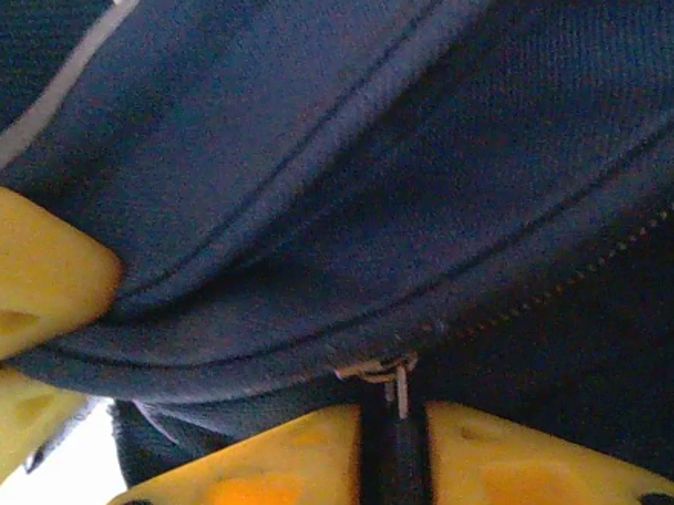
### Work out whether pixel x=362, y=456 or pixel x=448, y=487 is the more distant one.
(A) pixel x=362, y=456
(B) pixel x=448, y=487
A

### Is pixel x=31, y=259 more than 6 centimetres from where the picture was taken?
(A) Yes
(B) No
A

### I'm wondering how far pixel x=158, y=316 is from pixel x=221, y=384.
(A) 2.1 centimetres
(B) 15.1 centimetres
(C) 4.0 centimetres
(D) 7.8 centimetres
A

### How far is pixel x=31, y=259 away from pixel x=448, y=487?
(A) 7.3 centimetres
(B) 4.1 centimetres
A

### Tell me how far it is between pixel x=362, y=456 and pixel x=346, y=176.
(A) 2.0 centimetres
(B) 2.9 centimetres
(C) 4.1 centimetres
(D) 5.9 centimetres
C

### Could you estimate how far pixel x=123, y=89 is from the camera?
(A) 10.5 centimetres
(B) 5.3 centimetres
A

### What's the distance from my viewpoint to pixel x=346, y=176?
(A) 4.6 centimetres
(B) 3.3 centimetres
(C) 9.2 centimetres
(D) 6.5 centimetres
C

